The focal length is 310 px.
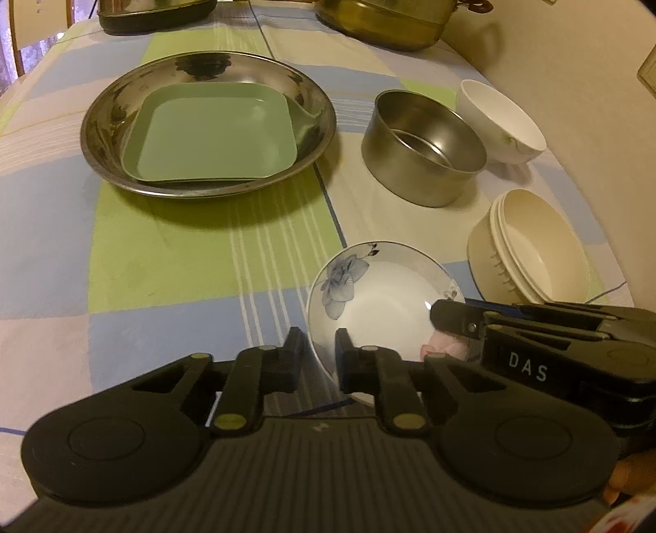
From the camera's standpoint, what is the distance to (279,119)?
0.249 metres

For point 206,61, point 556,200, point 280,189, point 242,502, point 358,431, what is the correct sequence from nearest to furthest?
point 242,502 < point 358,431 < point 280,189 < point 206,61 < point 556,200

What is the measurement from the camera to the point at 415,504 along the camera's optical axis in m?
0.036

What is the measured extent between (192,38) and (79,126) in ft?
0.746

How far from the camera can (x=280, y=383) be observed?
0.093 m

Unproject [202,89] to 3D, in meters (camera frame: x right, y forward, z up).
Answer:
(-0.114, 0.249, 0.166)

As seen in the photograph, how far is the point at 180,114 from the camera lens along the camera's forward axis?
23.3cm

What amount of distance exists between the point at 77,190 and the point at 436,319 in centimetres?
27.3

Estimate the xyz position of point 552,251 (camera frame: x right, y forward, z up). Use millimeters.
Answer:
(223, 231, 8)

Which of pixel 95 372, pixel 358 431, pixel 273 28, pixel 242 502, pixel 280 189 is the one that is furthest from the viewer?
pixel 273 28

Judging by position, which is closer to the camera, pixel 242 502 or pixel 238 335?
pixel 242 502

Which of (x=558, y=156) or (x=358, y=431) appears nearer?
(x=358, y=431)

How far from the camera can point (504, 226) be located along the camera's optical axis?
0.611ft

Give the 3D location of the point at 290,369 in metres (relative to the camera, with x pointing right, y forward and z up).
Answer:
(-0.010, 0.095, -0.036)

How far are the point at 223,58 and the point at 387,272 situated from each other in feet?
0.860

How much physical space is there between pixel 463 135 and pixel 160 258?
0.920ft

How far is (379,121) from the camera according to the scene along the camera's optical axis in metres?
0.213

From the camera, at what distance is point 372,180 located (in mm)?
244

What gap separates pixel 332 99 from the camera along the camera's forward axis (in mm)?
296

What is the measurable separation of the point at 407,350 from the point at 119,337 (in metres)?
0.168

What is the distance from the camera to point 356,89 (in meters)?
0.318

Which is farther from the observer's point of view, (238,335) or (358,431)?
(238,335)

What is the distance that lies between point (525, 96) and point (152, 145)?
2.030ft
